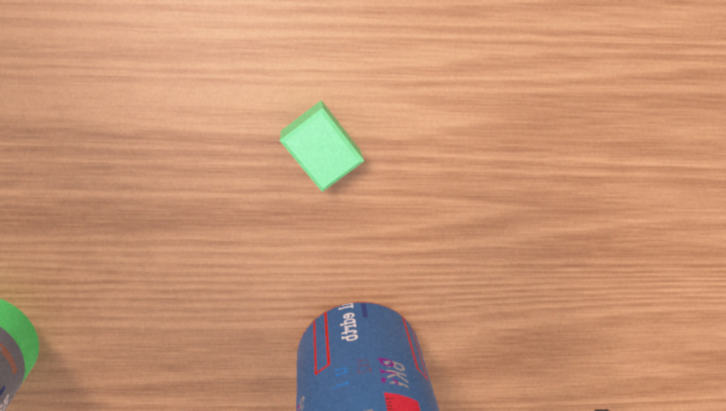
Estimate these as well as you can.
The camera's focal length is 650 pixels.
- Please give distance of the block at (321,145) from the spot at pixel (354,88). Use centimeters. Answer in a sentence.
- A string stretched from the block at (321,145) to the spot at pixel (354,88) would measure 2.7 cm.
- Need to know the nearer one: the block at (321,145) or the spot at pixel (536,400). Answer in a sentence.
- In this photo, of the block at (321,145) and the spot at pixel (536,400), the one closer to the camera is the block at (321,145).
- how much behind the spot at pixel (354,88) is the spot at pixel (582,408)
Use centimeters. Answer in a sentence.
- In this image, the spot at pixel (582,408) is behind the spot at pixel (354,88) by roughly 6.4 cm.
